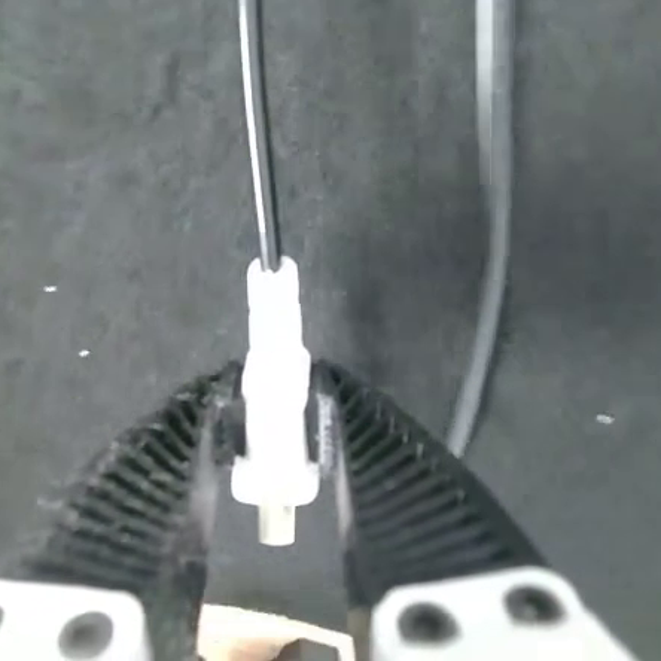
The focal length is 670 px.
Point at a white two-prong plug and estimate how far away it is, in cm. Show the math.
Pixel: (273, 386)
Edge pixels: (271, 545), (291, 259)
Size in pixels = sqrt((291 - 271)^2 + (545 - 259)^2) = 287 px
Actual size: about 5.3 cm
Depth = focal length * actual size / size in pixels = 670 * 5.3 / 287 = 12.4 cm
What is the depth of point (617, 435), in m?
0.156
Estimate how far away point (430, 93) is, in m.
0.119
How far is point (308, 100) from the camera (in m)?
0.121
